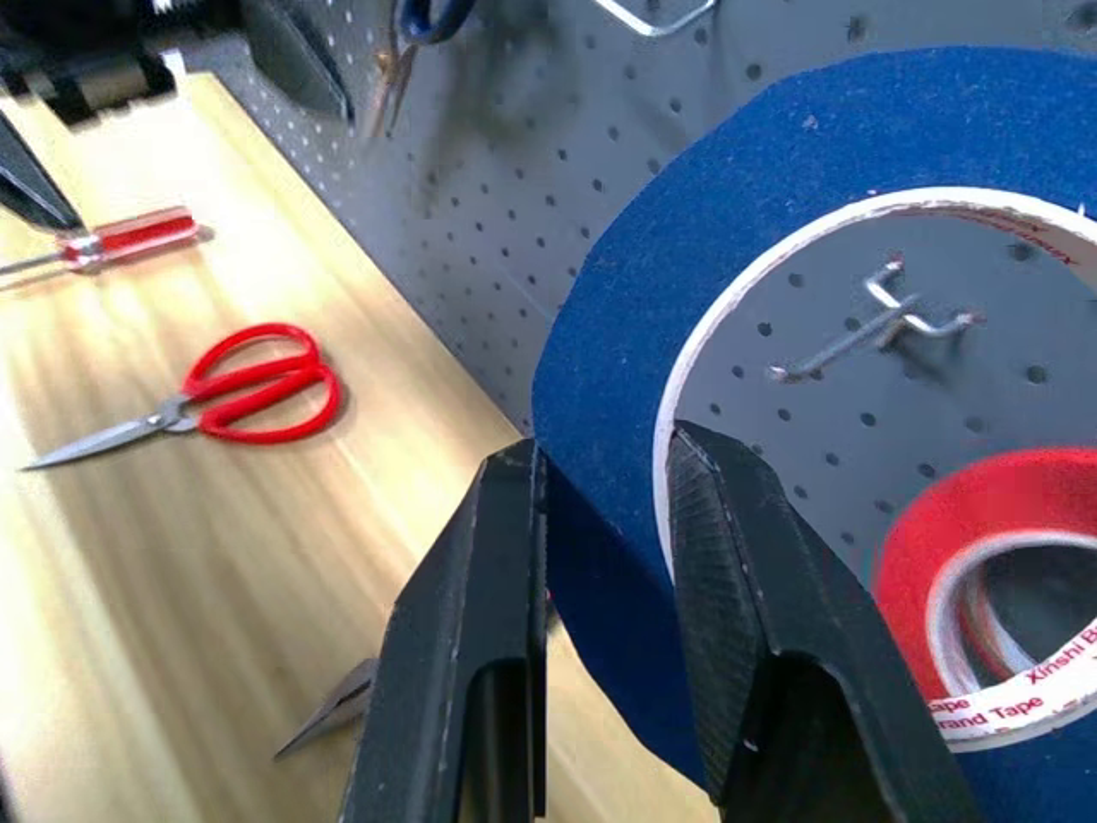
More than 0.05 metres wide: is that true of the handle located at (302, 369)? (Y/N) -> Y
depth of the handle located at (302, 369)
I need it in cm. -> 43.0 centimetres
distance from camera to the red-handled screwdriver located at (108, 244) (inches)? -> 18.4 inches
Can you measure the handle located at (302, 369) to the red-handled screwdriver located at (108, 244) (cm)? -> 18.0 centimetres
